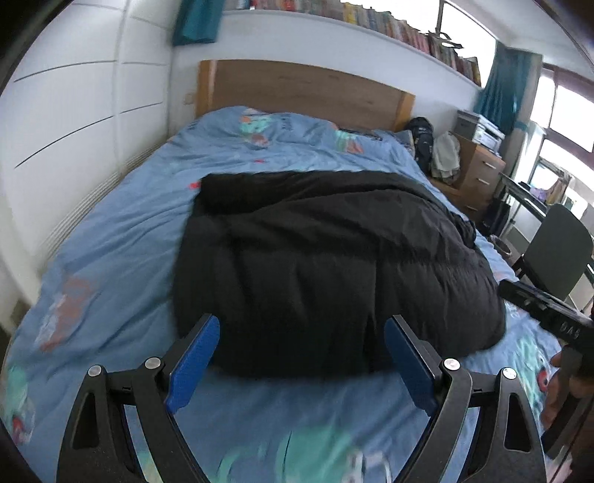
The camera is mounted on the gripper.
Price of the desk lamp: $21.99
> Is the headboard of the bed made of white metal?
No, the headboard is brown and looks like wood.
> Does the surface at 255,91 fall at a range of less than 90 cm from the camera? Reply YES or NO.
NO.
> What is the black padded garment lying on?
It is lying on the bed, on top of the blue bedding.
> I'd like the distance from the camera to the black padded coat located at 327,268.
The depth is 23 cm.
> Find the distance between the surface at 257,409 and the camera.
I'd estimate 22 cm.
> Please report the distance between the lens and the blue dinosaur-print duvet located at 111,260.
Roughly 33 cm from the viewpoint.
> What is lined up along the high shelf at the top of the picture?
A long row of books is lined up there.
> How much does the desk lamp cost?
The desk lamp costs $21.99.
